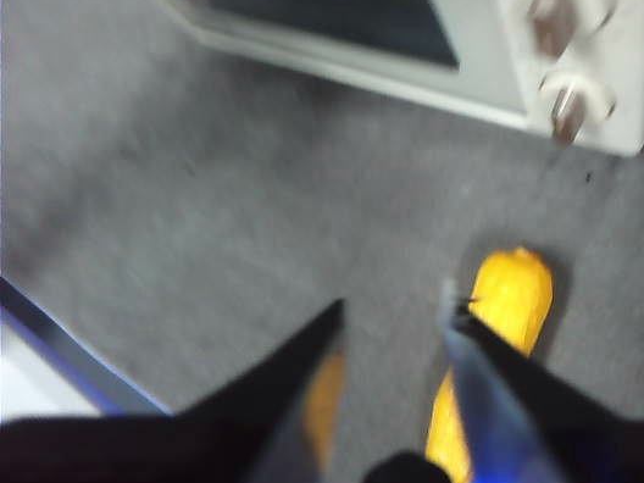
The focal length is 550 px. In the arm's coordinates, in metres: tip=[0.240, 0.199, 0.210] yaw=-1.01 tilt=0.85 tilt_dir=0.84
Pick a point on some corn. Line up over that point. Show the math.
Corn: pixel (512, 288)
Going straight down, the gripper lands at: (500, 400)
Error right in the picture: about 0.014 m
Error up in the picture: about 0.054 m
Picture right, in the arm's axes = (cos(yaw), sin(yaw)) = (cos(-1.01), sin(-1.01)) = (0.532, -0.847)
Picture up, in the arm's axes = (-sin(yaw), cos(yaw)) = (0.847, 0.532)
Move = error right * picture right + error up * picture up = 0.014 * (0.532, -0.847) + 0.054 * (0.847, 0.532) = (0.053, 0.017) m
Target = tip + move = (0.240, 0.199) + (0.053, 0.017) = (0.293, 0.216) m
Length of the move = sqrt(0.053^2 + 0.017^2) = 0.056 m
Lined up before moving (within 0.02 m)? 0.056 >= 0.02, so no
